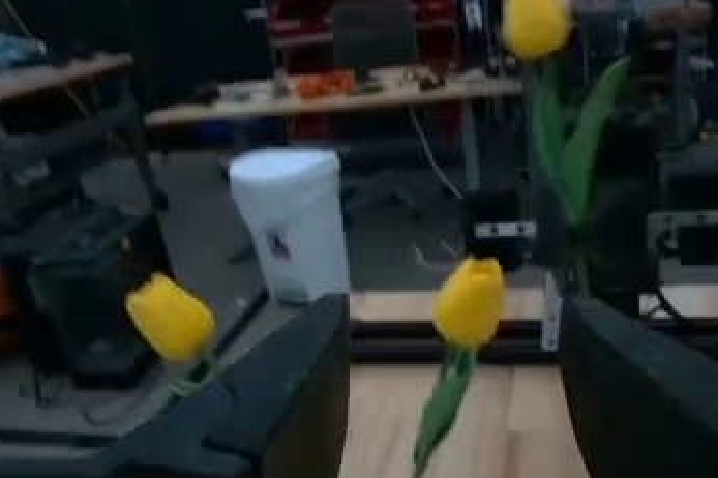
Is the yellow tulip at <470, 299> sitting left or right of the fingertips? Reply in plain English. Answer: With respect to the fingers, the yellow tulip at <470, 299> is located on the right.
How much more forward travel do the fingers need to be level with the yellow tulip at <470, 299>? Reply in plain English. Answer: Ignoring sideways offset, the yellow tulip at <470, 299> is ahead of the fingertips along the gripper's pointing direction by 19.2 cm.
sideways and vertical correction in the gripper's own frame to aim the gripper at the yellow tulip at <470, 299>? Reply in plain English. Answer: The alignment correction needed for the yellow tulip at <470, 299> in the end effector's frame is 2.1 cm right and 9.3 cm down.
